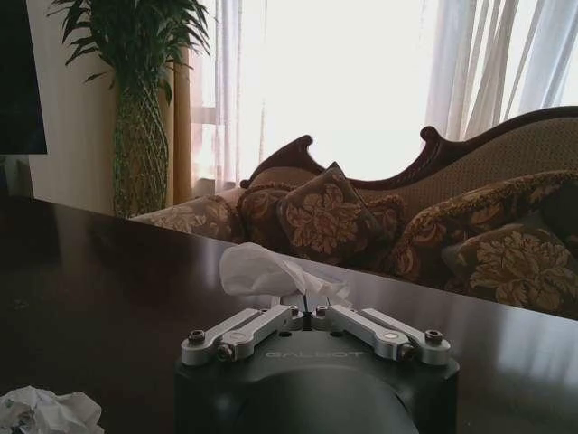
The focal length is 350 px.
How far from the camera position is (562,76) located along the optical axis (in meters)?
1.74

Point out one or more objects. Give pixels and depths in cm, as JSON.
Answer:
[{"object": "lattice-woven trunk", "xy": [140, 135], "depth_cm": 193.3}]

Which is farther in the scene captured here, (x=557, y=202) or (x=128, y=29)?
(x=128, y=29)

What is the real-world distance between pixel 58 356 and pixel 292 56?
2285 mm

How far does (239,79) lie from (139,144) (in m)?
0.86

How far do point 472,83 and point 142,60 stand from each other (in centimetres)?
174.5

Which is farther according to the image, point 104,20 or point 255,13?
point 255,13

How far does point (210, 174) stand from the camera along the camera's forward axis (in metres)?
2.72

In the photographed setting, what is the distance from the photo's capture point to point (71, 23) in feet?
5.68

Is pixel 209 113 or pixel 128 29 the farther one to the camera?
pixel 209 113

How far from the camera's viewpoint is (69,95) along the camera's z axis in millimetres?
2351

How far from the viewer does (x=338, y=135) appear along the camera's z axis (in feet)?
7.30

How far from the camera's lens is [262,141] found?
2.43 m

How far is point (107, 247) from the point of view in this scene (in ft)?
1.50

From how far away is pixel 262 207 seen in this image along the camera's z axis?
4.978 ft

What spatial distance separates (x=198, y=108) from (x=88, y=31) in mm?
842

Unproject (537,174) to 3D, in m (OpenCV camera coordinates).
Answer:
(0.848, -0.152, 1.174)

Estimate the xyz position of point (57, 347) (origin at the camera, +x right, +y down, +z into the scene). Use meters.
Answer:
(-0.170, 0.096, 0.261)
